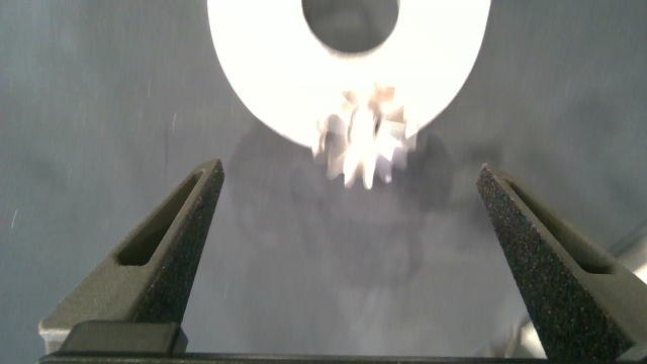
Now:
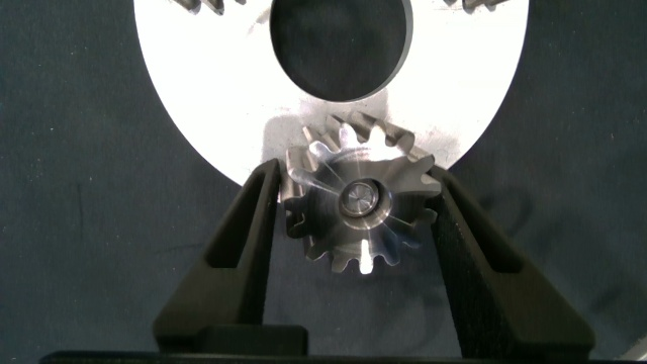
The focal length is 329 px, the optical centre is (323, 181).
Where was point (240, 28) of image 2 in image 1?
[277, 15]
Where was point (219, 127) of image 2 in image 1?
[264, 88]
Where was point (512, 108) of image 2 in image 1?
[484, 69]
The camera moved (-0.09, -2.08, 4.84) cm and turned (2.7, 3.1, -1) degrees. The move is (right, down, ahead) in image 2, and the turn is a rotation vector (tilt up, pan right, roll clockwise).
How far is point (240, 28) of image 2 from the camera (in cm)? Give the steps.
Match in image 1: (277, 15)
Lens distortion: small
Corrected for the turn = (277, 15) rotated by (-2.7, -3.1, 1) degrees = (263, 32)
Shift in x = 263 - 240 = 23 px
Pixels from centre = 263 - 323 = -60 px
Depth = (focal length * move right - pixels from centre * move ahead) / shift = (329 * (-0.09) - (-60) * 4.84) / 23 = (-29.61 - (-290.4)) / 23 = 260.79 / 23 = 11.3 cm
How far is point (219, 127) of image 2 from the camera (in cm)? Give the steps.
Match in image 1: (264, 88)
Lens distortion: small
Corrected for the turn = (264, 88) rotated by (-2.7, -3.1, 1) degrees = (248, 102)
Shift in x = 248 - 219 = 29 px
Pixels from centre = 248 - 323 = -75 px
Depth = (focal length * move right - pixels from centre * move ahead) / shift = (329 * (-0.09) - (-75) * 4.84) / 29 = (-29.61 - (-363)) / 29 = 333.39 / 29 = 11.5 cm
